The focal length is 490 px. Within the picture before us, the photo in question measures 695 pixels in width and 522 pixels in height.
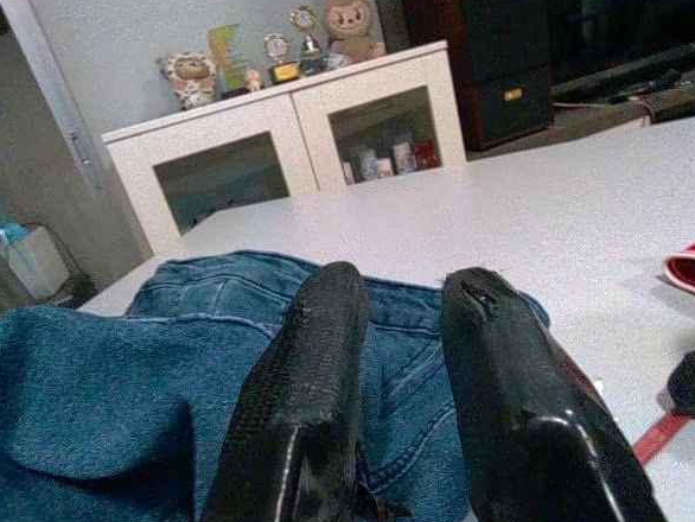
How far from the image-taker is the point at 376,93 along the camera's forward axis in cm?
104.3

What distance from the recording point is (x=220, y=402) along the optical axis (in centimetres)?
14.5

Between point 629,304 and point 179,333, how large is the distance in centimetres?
27.6

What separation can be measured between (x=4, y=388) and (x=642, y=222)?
44.9 centimetres

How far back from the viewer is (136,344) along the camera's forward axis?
0.536 feet

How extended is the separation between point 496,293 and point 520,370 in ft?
0.065

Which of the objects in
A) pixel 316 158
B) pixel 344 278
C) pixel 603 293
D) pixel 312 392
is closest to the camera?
pixel 312 392

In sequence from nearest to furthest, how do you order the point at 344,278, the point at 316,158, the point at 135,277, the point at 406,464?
the point at 344,278
the point at 406,464
the point at 135,277
the point at 316,158

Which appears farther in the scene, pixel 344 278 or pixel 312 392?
pixel 344 278

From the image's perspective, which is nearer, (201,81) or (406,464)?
(406,464)

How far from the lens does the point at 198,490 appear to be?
0.438 ft

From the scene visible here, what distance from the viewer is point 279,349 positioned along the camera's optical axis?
0.070 metres

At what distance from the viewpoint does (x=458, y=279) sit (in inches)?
3.54

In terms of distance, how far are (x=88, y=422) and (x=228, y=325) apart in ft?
0.175

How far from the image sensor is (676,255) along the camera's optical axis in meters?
0.308

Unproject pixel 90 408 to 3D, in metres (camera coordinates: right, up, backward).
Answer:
(-0.083, -0.048, -0.159)

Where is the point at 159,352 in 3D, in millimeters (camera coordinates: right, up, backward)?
(-62, -30, -162)

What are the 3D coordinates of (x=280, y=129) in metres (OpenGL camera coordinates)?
(-0.139, 0.274, -1.005)

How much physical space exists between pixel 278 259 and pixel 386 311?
0.290 feet

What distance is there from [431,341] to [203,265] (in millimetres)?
183

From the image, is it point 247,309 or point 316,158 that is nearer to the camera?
point 247,309

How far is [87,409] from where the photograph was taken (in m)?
0.159

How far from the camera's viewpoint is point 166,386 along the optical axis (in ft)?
0.510
